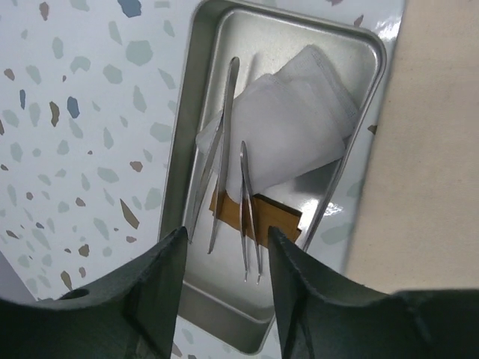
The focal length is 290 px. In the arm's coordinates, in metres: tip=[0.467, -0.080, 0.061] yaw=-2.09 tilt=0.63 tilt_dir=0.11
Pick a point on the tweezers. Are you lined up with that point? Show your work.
Tweezers: at (247, 205)
Spot straight below the gripper: (252, 204)
Error right in the picture ≈ -0.003 m
Error up in the picture ≈ -0.002 m
Picture right, in the arm's axes = (cos(yaw), sin(yaw)) = (cos(-2.09), sin(-2.09)) = (-0.496, -0.868)
Picture up, in the arm's axes = (-sin(yaw), cos(yaw)) = (0.868, -0.496)
Move = error right × picture right + error up × picture up = -0.003 × (-0.496, -0.868) + (-0.002) × (0.868, -0.496) = (0.000, 0.004) m
New position = tip + move = (0.467, -0.080) + (0.000, 0.004) = (0.467, -0.076) m
Length of the move = √(0.000² + 0.004²) = 0.004 m
Lined up (within 0.02 m)? 0.004 < 0.02, so yes
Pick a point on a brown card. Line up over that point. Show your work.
Brown card: at (273, 213)
Spot straight below the gripper: (252, 204)
Error right in the picture ≈ 0.012 m
Error up in the picture ≈ -0.006 m
Picture right, in the arm's axes = (cos(yaw), sin(yaw)) = (cos(-2.09), sin(-2.09)) = (-0.496, -0.868)
Picture up, in the arm's axes = (-sin(yaw), cos(yaw)) = (0.868, -0.496)
Move = error right × picture right + error up × picture up = 0.012 × (-0.496, -0.868) + (-0.006) × (0.868, -0.496) = (-0.011, -0.007) m
New position = tip + move = (0.467, -0.080) + (-0.011, -0.007) = (0.456, -0.087) m
Length of the move = √((-0.011)² + (-0.007)²) = 0.013 m
Lined up already (within 0.02 m)? 0.013 < 0.02, so yes
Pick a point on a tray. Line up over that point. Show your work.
Tray: at (232, 308)
Spot straight below the gripper: (252, 204)
Error right in the picture ≈ -0.018 m
Error up in the picture ≈ -0.094 m
Picture right, in the arm's axes = (cos(yaw), sin(yaw)) = (cos(-2.09), sin(-2.09)) = (-0.496, -0.868)
Picture up, in the arm's axes = (-sin(yaw), cos(yaw)) = (0.868, -0.496)
Move = error right × picture right + error up × picture up = -0.018 × (-0.496, -0.868) + (-0.094) × (0.868, -0.496) = (-0.073, 0.062) m
New position = tip + move = (0.467, -0.080) + (-0.073, 0.062) = (0.394, -0.018) m
Length of the move = √((-0.073)² + 0.062²) = 0.096 m
Lined up already (within 0.02 m)? 0.096 ≥ 0.02, so no
